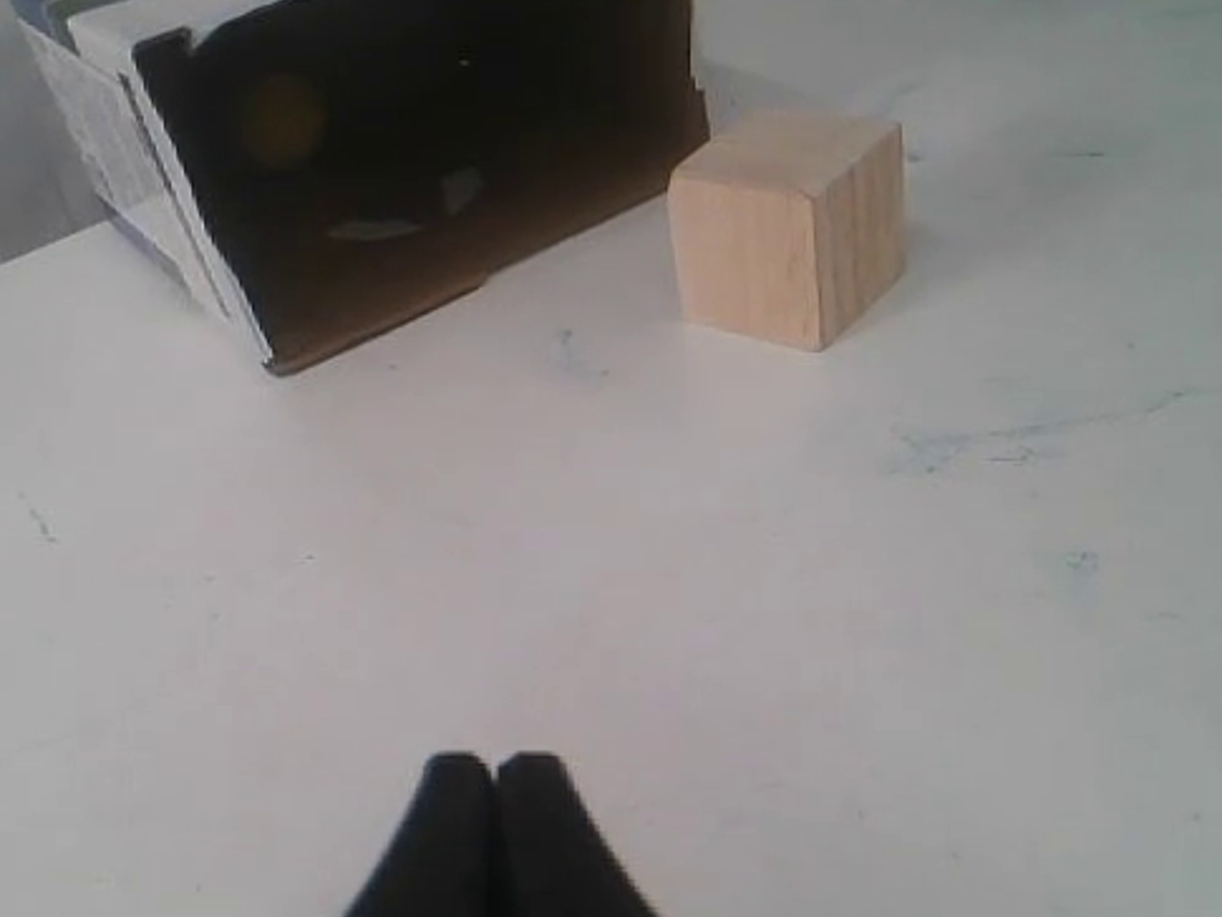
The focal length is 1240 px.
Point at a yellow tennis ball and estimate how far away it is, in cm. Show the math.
Location: (285, 109)
Edges: (282, 74), (282, 170)
Apparent size = 170 - 74 = 96 px
True size: about 3.4 cm
Distance = focal length * true size / apparent size = 1240 * 3.4 / 96 = 43.9 cm
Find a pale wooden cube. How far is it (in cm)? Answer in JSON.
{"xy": [789, 202], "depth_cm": 41.0}
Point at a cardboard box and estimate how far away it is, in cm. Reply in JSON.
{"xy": [336, 142], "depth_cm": 49.9}
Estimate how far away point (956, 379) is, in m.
0.406
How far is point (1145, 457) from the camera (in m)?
0.356
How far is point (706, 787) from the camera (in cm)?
29.5
